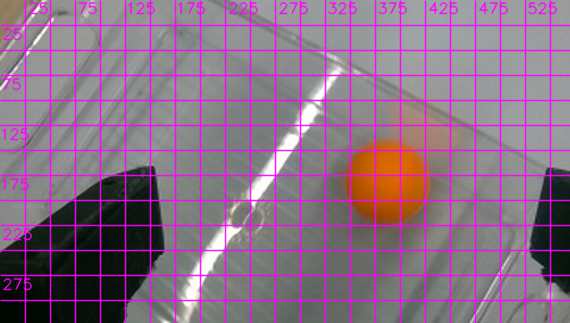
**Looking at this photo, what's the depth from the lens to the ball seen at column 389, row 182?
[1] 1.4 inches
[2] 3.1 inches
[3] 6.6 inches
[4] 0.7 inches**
3

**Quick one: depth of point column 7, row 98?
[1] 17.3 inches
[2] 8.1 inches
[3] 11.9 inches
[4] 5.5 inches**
3

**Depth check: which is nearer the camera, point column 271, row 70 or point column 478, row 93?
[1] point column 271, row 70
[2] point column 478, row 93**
2

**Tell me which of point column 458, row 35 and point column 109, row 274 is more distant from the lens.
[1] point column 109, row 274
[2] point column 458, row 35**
2

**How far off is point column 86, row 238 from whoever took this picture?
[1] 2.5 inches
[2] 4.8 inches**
1

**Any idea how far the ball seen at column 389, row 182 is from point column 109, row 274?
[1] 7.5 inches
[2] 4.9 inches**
2

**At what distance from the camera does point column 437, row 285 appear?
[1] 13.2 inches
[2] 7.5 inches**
2

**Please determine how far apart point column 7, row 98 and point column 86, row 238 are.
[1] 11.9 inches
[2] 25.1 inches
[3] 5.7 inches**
1

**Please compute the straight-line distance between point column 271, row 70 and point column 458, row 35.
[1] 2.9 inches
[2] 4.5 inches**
2

